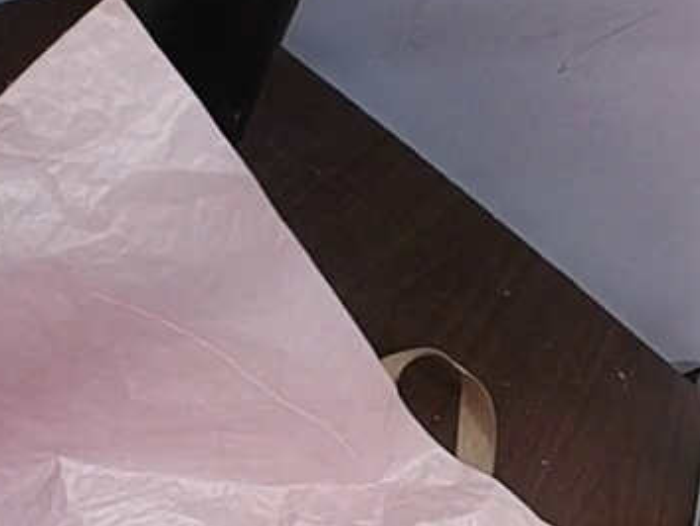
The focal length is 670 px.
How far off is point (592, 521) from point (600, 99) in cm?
36.3

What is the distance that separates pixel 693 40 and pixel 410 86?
27.3 centimetres

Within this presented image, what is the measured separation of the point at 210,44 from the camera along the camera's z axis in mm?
357

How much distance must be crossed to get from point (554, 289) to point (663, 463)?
17.8 cm

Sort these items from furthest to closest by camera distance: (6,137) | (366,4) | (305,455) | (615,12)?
1. (366,4)
2. (615,12)
3. (305,455)
4. (6,137)

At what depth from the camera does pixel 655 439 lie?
1.594 feet

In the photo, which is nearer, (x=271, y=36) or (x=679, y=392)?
(x=271, y=36)

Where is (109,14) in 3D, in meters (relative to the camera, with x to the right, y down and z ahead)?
(-0.070, -0.069, 0.172)

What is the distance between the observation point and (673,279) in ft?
1.955

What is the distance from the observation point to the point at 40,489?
25.3 cm

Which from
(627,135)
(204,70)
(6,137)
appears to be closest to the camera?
(6,137)

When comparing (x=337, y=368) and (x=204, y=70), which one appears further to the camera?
(x=204, y=70)

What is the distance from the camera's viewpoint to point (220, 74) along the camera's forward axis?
0.371 m

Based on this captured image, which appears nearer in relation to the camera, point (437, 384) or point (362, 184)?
point (437, 384)

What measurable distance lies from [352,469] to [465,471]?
3.04 inches

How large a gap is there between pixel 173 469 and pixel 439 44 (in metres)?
0.468

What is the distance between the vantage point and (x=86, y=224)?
7.26 inches

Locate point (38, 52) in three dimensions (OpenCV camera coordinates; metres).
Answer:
(-0.250, -0.164, 0.473)

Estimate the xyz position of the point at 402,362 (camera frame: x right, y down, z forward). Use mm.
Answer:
(33, 64, 421)

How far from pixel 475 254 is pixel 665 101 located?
219mm

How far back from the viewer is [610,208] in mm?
596

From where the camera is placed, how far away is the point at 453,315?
481 mm

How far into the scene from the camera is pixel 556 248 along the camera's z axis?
0.641 meters
